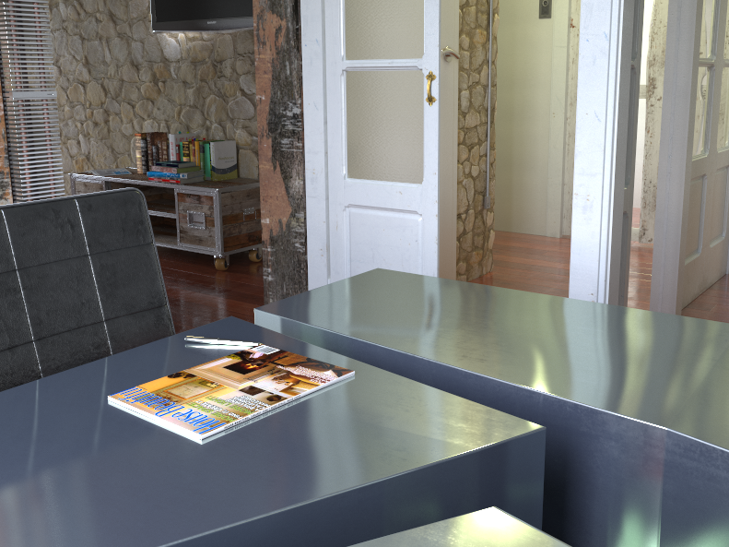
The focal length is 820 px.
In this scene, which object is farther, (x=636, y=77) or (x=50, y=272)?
(x=636, y=77)

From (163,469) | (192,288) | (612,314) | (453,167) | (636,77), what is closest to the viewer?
(163,469)

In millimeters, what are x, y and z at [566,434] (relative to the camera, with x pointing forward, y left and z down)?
(1211, -300, 238)

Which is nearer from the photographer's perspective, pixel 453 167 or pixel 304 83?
pixel 304 83

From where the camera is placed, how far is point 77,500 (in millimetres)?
938

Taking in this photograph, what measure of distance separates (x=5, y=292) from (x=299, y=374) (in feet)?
1.67

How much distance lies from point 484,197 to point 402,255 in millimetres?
1614

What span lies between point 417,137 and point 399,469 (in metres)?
2.11

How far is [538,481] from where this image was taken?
112 cm

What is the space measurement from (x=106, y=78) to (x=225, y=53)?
1.22 m

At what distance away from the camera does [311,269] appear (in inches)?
133

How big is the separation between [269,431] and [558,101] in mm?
4844

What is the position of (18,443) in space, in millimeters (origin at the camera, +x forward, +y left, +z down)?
(1086, 451, 221)

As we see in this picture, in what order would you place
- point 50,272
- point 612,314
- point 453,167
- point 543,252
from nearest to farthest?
point 50,272
point 612,314
point 453,167
point 543,252

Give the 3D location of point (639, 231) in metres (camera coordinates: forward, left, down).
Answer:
(5.43, -1.85, -0.28)

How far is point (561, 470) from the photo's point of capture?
4.03 ft

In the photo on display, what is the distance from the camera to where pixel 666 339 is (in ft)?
4.77

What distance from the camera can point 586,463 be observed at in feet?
3.92

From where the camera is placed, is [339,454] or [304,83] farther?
[304,83]

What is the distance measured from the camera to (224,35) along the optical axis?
512 cm

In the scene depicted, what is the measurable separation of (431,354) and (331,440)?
0.37m

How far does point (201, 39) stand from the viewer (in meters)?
5.24

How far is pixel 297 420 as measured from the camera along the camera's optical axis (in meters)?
1.14
